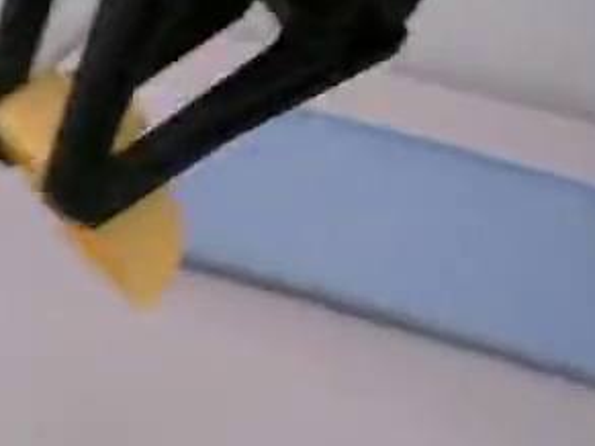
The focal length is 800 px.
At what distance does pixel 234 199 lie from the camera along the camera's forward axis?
0.651m

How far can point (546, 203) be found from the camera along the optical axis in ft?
2.459

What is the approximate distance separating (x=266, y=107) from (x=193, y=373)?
35.0 cm

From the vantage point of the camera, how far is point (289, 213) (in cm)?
64.9

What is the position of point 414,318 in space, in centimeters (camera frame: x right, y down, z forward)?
(7.9, 6.6, 56.4)

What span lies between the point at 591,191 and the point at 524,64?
198 mm

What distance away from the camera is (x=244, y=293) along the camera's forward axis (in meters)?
0.563

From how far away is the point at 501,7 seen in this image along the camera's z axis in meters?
0.887

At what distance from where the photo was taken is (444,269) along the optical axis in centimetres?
63.1

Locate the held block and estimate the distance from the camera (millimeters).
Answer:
[135,228], 177 millimeters

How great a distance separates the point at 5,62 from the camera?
6.63 inches

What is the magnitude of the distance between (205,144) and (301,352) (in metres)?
0.376

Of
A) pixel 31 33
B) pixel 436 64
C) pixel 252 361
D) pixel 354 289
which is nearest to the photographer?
pixel 31 33

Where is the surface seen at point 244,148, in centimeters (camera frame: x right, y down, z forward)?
(-4.9, -6.7, 72.3)

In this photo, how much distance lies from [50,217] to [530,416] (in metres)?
0.363

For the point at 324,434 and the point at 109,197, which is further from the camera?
the point at 324,434

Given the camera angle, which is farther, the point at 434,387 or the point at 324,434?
the point at 434,387

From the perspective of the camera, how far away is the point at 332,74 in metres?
0.165
